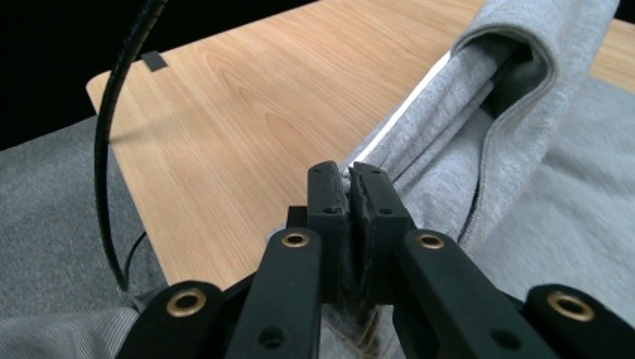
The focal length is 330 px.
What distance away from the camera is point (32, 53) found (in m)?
1.057

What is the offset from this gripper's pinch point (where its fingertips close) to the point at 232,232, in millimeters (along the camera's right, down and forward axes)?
(-69, 32, 122)

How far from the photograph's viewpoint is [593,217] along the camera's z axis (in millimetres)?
223

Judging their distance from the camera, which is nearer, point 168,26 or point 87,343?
point 87,343

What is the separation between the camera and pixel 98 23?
43.22 inches

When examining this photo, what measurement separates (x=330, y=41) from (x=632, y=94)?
0.320 meters

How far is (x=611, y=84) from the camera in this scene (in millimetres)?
327

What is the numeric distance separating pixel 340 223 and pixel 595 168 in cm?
27.0

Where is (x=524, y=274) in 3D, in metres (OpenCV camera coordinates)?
(0.129, 0.059, 0.200)

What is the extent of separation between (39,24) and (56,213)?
59.8 centimetres

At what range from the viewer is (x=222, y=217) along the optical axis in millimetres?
243

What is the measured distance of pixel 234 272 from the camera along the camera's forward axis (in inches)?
8.43

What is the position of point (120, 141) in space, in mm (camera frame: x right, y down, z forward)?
(-184, -36, 304)

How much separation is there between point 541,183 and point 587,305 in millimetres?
224

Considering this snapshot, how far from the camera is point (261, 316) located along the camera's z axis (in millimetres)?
52

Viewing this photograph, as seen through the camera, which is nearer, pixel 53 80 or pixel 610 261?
pixel 610 261

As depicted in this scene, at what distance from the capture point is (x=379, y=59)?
0.380m

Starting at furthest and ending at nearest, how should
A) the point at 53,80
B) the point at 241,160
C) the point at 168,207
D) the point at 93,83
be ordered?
the point at 53,80
the point at 93,83
the point at 241,160
the point at 168,207

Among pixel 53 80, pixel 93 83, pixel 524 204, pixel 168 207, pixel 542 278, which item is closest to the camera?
pixel 542 278

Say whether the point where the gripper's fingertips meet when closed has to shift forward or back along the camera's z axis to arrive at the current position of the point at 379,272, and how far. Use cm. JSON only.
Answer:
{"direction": "back", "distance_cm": 3.1}

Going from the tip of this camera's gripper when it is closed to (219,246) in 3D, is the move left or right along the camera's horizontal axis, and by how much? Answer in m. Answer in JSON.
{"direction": "left", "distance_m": 0.077}

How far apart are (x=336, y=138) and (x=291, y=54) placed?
161mm

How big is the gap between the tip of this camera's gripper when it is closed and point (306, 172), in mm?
158

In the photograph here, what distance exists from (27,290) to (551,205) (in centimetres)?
115.8

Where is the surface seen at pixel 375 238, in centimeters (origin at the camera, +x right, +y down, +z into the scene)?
(1.4, 1.4, 7.9)

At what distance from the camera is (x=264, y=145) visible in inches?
11.49

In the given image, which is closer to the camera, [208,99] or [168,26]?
[208,99]
